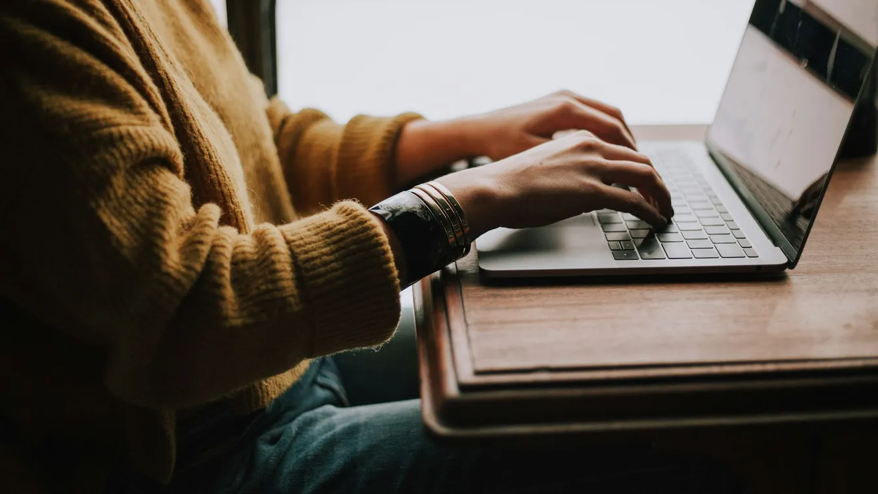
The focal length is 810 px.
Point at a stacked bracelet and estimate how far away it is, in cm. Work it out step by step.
Position in the image: (426, 227)
Endpoints: (403, 193), (451, 262)
Size in pixels = sqrt((451 - 403)^2 + (262 - 193)^2) = 84 px
Real size ≈ 5.6 cm
Depth = focal length * real size / size in pixels = 810 * 5.6 / 84 = 54.0 cm
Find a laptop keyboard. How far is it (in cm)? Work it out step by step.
Position in the image: (684, 226)
Endpoints: (599, 223), (734, 219)
Size in pixels = sqrt((734 - 599)^2 + (223 - 219)^2) = 135 px
Real size ≈ 10.0 cm
Depth = focal length * real size / size in pixels = 810 * 10.0 / 135 = 60.0 cm
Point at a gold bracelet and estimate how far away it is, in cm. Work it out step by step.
Position in the image: (456, 210)
Endpoints: (438, 182), (469, 252)
Size in pixels = sqrt((469 - 438)^2 + (252 - 182)^2) = 77 px
Real size ≈ 5.3 cm
Depth = focal length * real size / size in pixels = 810 * 5.3 / 77 = 55.8 cm
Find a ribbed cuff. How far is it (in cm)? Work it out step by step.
Position in the image: (346, 277)
Endpoints: (332, 208), (362, 345)
Size in pixels = sqrt((362 - 332)^2 + (345 - 208)^2) = 140 px
Real size ≈ 8.8 cm
Depth = focal length * real size / size in pixels = 810 * 8.8 / 140 = 50.9 cm
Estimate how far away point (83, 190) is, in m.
0.452
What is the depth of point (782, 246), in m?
0.580
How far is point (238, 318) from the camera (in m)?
0.484
